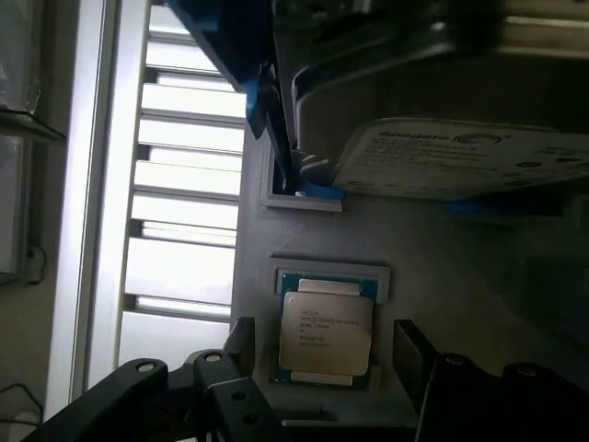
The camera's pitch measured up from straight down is 4°.
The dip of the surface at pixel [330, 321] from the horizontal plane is 3°.
